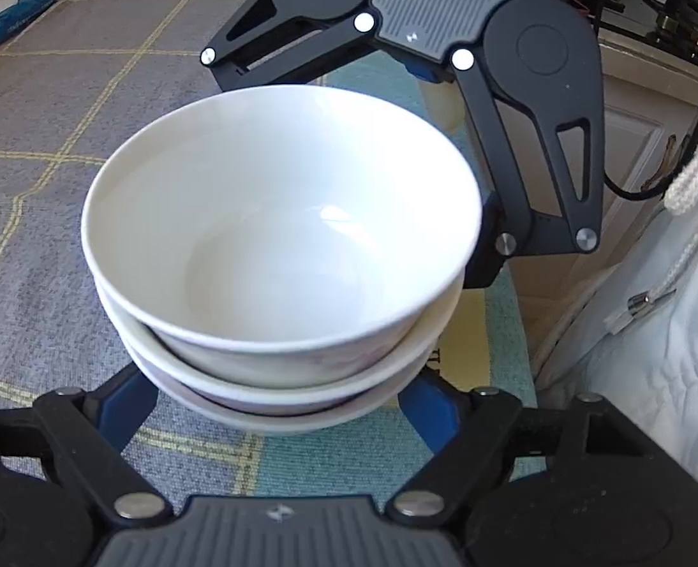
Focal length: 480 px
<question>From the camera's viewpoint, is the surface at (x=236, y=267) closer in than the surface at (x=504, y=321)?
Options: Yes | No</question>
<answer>Yes</answer>
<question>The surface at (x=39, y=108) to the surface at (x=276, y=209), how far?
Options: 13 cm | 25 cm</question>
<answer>25 cm</answer>
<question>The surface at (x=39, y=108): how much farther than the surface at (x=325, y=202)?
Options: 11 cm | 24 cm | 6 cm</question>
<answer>11 cm</answer>
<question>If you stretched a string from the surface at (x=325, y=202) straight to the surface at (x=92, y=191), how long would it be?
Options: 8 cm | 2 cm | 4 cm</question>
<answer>8 cm</answer>
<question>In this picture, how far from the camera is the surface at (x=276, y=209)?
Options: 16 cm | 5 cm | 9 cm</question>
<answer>16 cm</answer>
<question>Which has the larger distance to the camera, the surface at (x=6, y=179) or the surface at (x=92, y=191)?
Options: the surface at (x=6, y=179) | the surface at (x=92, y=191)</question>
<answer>the surface at (x=6, y=179)</answer>
